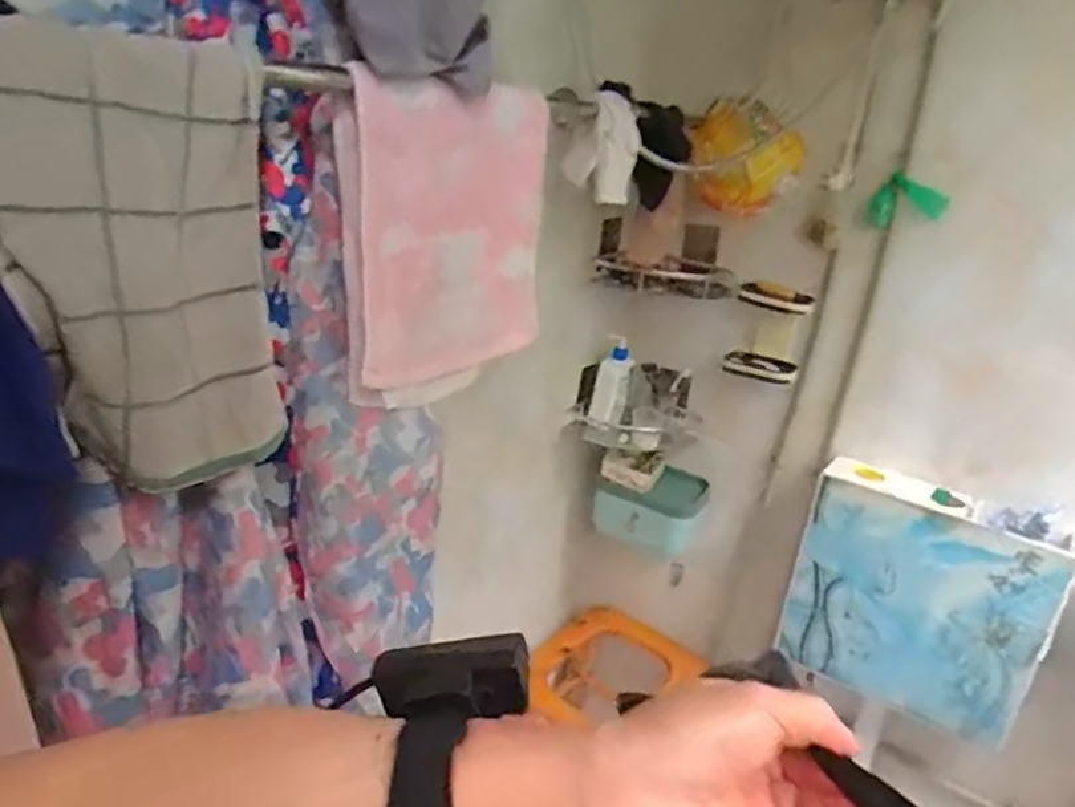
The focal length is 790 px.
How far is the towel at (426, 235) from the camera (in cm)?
83.2
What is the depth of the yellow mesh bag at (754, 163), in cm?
116.3
